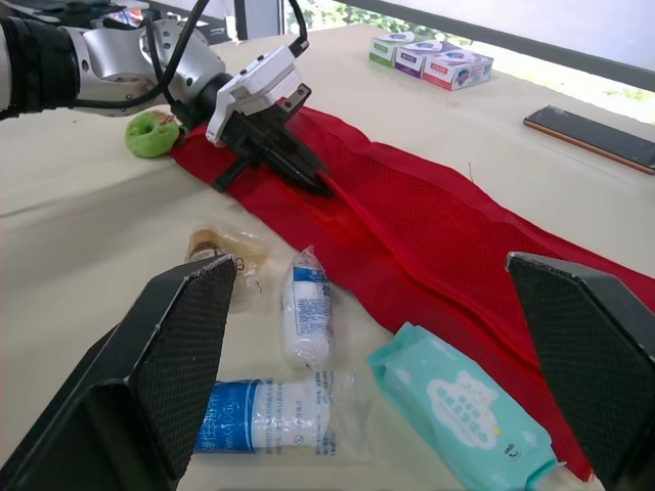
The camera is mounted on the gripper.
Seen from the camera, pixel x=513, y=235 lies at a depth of 32 cm.
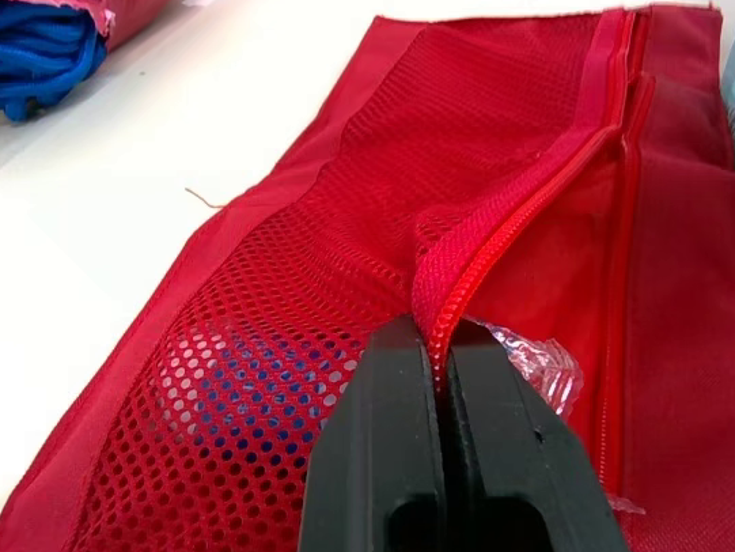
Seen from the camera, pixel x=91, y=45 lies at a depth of 29 cm.
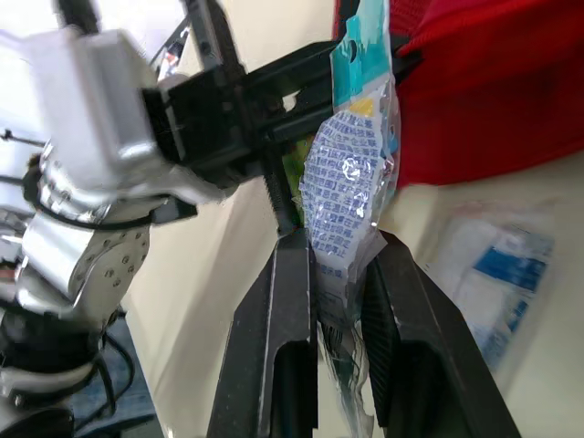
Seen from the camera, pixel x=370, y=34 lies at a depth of 8 cm.
